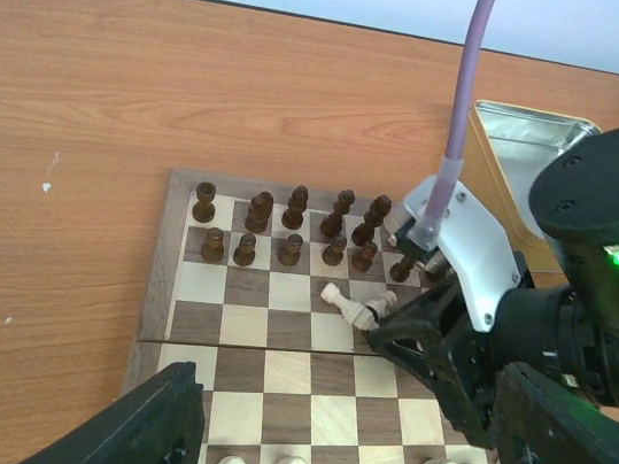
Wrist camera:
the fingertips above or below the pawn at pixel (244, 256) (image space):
below
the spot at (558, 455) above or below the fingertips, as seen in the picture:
below
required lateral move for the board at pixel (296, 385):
left
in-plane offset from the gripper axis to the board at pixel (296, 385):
left by 0.033 m; down by 0.141 m
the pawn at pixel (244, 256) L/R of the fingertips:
left
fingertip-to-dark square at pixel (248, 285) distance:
0.233 m
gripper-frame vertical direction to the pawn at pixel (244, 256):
down
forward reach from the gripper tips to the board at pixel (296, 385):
0.148 m
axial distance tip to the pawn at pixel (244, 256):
0.208 m
